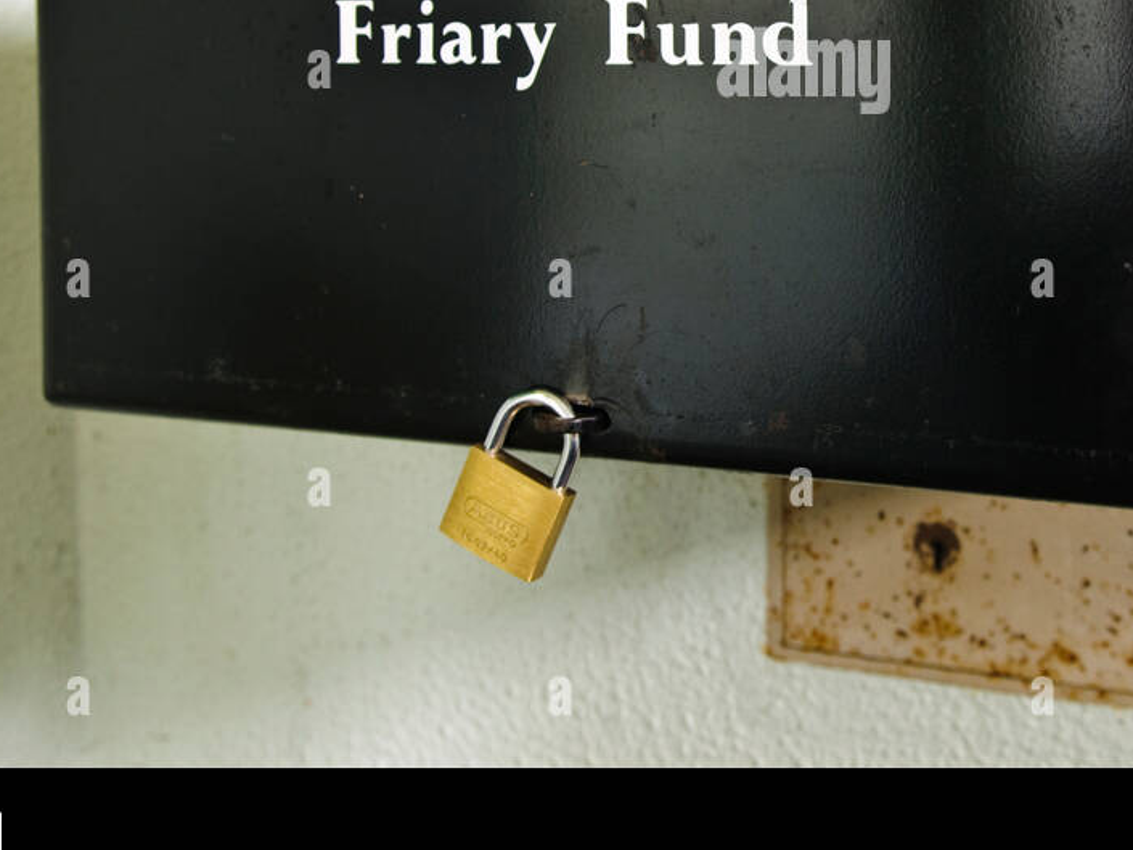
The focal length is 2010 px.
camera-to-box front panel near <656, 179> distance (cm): 49.7
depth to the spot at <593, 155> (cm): 50.2
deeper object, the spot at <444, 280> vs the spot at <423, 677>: spot at <423, 677>
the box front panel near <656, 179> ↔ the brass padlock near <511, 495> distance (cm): 8.6
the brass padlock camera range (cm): 49.8
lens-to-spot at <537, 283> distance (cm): 51.1
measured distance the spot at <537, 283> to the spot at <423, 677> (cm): 28.5
